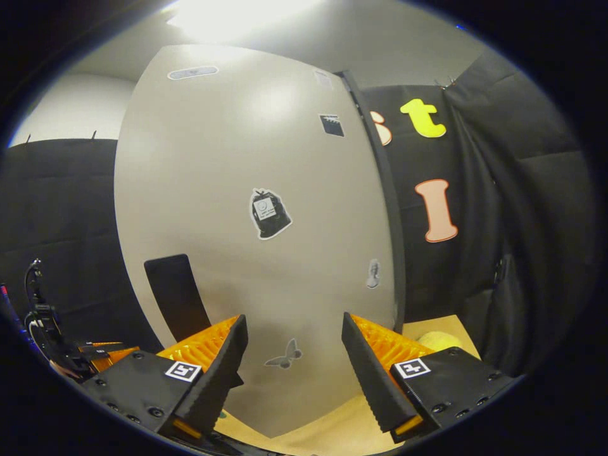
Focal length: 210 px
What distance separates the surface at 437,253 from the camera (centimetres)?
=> 78.9
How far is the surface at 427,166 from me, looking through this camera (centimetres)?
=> 80.9
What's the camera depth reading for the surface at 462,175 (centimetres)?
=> 76.3
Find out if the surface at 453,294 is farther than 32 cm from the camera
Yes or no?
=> Yes.
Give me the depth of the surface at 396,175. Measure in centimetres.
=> 83.7
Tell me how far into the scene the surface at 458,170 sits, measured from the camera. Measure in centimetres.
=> 76.7
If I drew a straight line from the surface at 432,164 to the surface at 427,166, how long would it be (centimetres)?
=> 3.7
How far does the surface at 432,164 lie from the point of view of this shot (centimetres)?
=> 80.3
